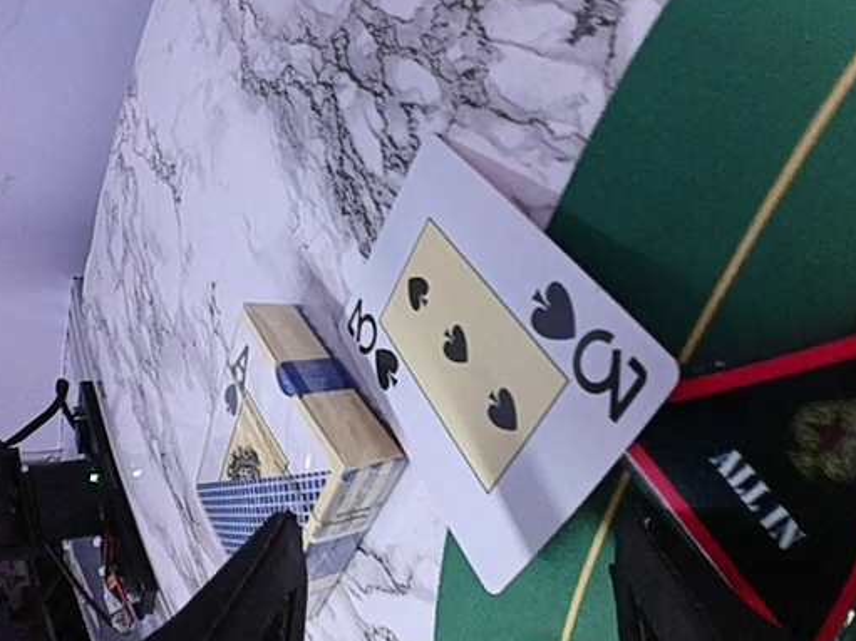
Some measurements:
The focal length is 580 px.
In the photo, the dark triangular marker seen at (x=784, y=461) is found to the right of the gripper.
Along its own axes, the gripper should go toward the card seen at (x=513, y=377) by ten millimetres right and nineteen millimetres up.
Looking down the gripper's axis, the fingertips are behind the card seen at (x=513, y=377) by twenty-four millimetres.
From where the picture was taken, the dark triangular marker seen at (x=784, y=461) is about seventy millimetres away.
